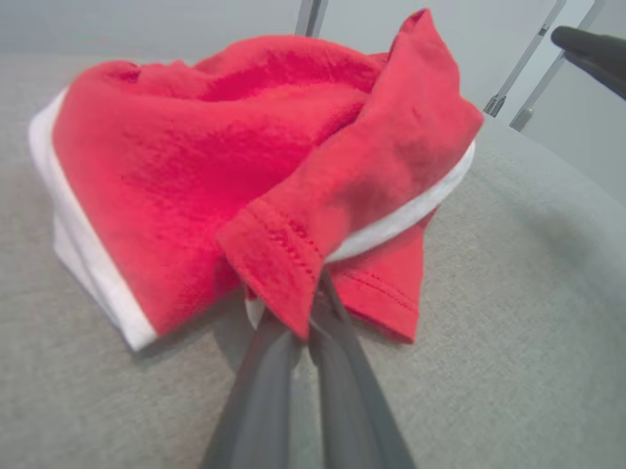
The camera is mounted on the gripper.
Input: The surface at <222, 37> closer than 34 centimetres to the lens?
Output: No
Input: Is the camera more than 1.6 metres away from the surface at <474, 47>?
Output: No
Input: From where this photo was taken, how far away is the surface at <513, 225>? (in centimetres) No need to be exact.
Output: Approximately 26 centimetres
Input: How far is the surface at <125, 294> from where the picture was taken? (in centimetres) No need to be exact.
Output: Approximately 10 centimetres
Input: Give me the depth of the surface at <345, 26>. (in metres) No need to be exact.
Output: Approximately 0.68 metres
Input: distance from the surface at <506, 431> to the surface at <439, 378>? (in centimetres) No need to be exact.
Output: Approximately 4 centimetres
